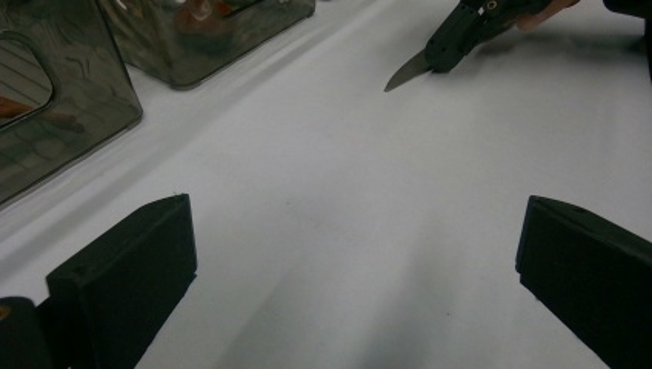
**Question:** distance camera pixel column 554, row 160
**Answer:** 0.189 meters or so.

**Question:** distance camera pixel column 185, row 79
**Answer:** 0.197 meters or so.

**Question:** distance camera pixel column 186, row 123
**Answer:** 0.183 meters or so.

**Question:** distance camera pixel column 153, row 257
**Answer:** 0.069 meters or so.

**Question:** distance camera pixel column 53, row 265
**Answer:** 0.127 meters or so.

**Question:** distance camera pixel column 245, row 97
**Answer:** 0.202 meters or so.

